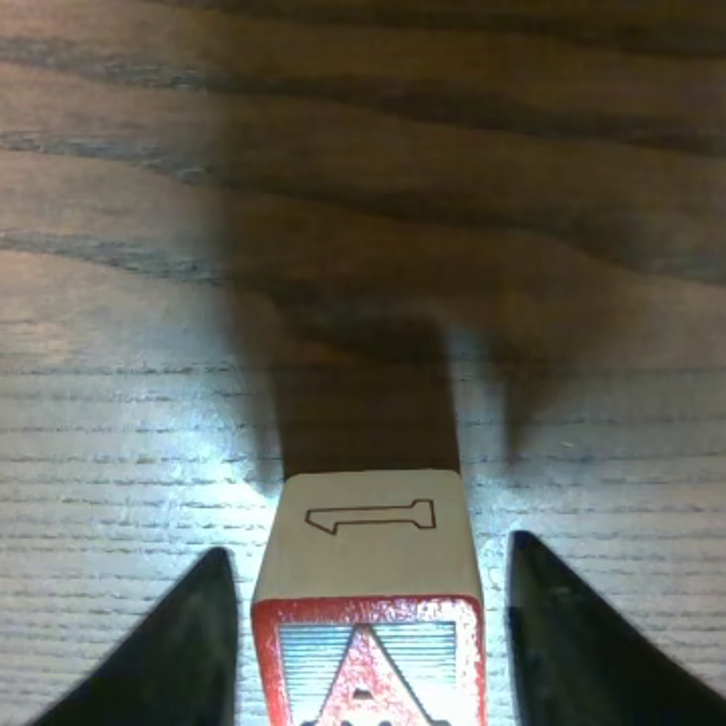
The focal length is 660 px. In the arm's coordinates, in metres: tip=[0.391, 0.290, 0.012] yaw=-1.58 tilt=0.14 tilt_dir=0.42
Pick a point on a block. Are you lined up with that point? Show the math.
Block: pixel (370, 597)
Spot straight below the gripper: (355, 600)
Gap right in the image ≈ 0.003 m
Gap up in the image ≈ 0.009 m
Image right, in the arm's axes = (cos(yaw), sin(yaw)) = (cos(-1.58), sin(-1.58)) = (-0.009, -1.000)
Image up, in the arm's axes = (-sin(yaw), cos(yaw)) = (1.000, -0.009)
Move = gap right × image right + gap up × image up = 0.003 × (-0.009, -1.000) + 0.009 × (1.000, -0.009) = (0.009, -0.003) m
Target = tip + move = (0.391, 0.290) + (0.009, -0.003) = (0.400, 0.287) m
Distance to move = √(0.009² + (-0.003)²) = 0.009 m
Lined up (within 0.02 m)? 0.009 < 0.02, so yes
